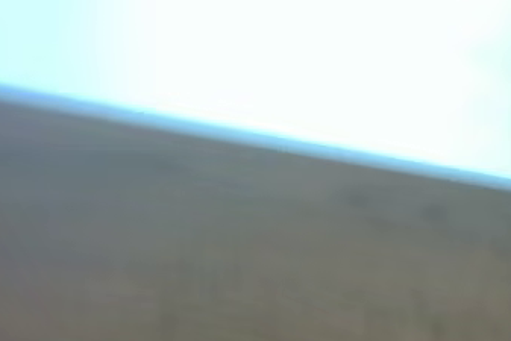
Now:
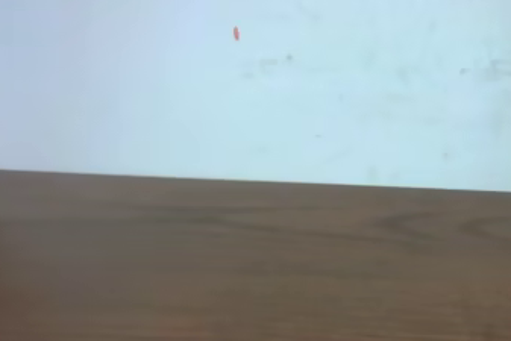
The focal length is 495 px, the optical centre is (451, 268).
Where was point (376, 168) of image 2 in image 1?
[347, 136]
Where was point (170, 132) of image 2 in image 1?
[130, 66]
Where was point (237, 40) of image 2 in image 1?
out of view
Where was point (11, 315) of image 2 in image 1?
out of view
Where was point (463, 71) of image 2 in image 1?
[448, 52]
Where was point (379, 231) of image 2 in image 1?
[344, 204]
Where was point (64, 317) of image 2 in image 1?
[1, 261]
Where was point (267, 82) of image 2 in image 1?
[242, 30]
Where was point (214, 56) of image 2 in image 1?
out of view
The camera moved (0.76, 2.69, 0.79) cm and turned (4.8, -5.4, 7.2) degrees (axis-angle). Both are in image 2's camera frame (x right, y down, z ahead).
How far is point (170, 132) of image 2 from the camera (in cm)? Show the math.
Match in image 1: (130, 66)
Lens distortion: too large to triangulate
Depth by eye ~ 55.6 cm
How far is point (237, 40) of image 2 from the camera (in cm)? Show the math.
Match in image 1: out of view, so can't triangulate
Depth by eye ~ 51.1 cm
